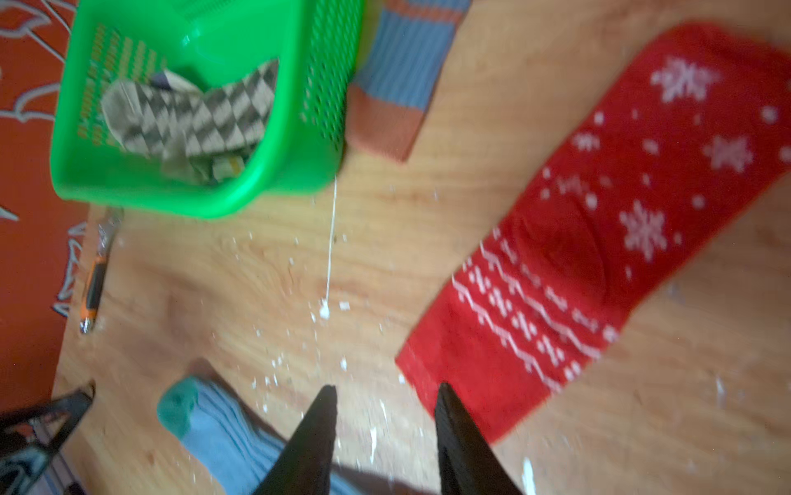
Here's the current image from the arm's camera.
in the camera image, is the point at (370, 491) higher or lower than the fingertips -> lower
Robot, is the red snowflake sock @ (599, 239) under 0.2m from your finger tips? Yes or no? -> yes
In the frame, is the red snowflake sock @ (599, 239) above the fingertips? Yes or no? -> yes
